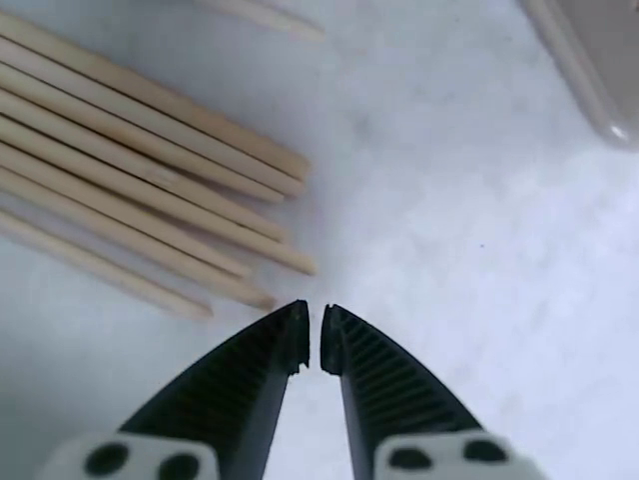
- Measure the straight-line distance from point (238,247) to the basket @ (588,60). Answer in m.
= 0.116
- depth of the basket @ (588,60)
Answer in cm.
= 13.1
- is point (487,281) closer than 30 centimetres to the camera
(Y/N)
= Y
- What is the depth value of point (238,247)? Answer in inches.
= 5.3
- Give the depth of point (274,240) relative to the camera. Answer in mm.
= 135
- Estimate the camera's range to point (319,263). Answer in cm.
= 13.9
